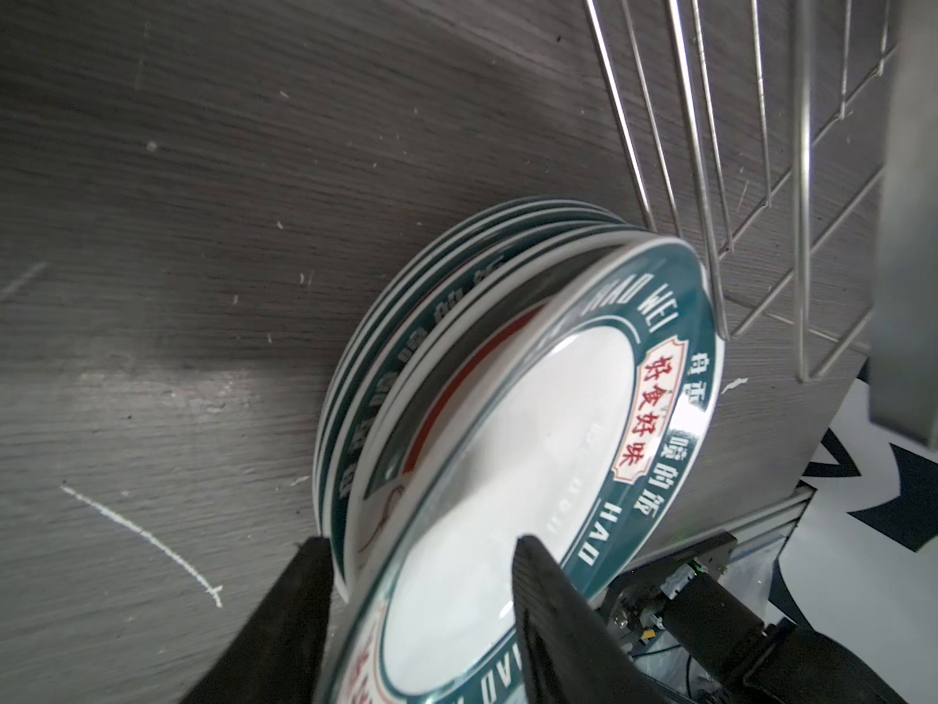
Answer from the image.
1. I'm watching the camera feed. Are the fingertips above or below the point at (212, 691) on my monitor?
above
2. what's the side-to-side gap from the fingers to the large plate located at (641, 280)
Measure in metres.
right 0.071 meters
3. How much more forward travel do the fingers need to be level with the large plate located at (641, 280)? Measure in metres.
approx. 0.056 meters
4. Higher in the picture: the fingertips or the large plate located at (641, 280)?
the large plate located at (641, 280)
